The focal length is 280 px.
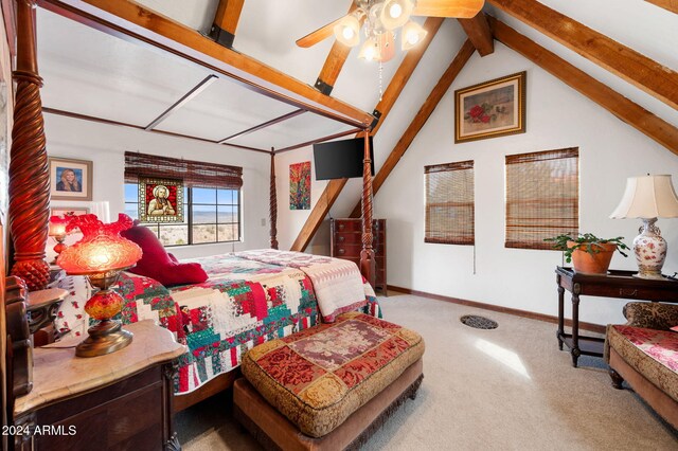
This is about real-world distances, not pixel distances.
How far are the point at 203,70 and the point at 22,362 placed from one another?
78.2 inches

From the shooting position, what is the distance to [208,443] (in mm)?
1537

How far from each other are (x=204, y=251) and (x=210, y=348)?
10.1 ft

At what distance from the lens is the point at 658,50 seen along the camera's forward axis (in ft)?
5.99

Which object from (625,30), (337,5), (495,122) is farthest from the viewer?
(495,122)

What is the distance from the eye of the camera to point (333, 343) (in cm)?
172

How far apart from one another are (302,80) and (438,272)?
3126 mm

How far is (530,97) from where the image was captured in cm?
332

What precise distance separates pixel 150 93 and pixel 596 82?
14.2ft

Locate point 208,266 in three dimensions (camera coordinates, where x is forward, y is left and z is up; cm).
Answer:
(243, 115, -36)

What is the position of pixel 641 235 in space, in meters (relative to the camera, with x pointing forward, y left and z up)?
(2.17, -2.37, -0.08)

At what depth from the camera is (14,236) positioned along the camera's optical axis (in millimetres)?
1073

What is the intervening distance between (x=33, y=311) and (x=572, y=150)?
436 cm

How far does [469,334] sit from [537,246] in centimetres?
139

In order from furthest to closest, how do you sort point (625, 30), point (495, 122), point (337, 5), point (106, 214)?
point (495, 122)
point (106, 214)
point (337, 5)
point (625, 30)

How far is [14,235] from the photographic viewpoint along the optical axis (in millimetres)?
1074

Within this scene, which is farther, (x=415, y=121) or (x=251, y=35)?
(x=415, y=121)

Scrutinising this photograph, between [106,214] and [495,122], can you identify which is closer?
[106,214]

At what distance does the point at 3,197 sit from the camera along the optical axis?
2.81 ft

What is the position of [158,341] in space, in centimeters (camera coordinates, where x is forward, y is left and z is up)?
(111, 72, -46)

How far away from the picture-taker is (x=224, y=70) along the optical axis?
2.00 meters

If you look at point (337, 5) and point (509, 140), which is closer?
point (337, 5)

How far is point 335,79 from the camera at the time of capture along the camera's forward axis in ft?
8.84
